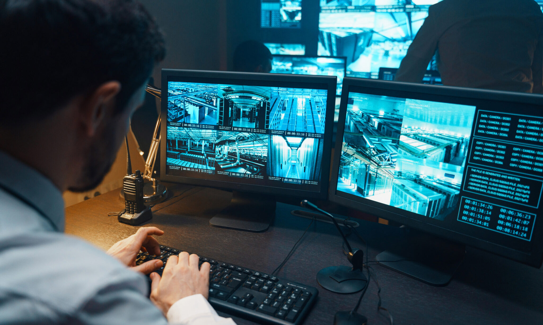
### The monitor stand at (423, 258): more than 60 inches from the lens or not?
no

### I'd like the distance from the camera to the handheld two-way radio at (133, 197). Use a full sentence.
From the viewpoint of this photo, the handheld two-way radio at (133, 197) is 48.0 inches away.

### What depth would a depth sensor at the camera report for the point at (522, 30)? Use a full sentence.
Along the camera's viewing axis, the point at (522, 30) is 67.2 inches out.

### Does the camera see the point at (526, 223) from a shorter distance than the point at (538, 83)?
yes

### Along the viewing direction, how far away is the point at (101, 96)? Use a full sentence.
The distance between the lens and the point at (101, 96) is 25.5 inches.

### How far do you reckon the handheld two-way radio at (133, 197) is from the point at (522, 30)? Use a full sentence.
The segment joining the handheld two-way radio at (133, 197) and the point at (522, 30) has a length of 62.4 inches.

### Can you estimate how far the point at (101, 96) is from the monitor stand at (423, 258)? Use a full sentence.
The vector from the monitor stand at (423, 258) to the point at (101, 96) has a length of 31.6 inches.

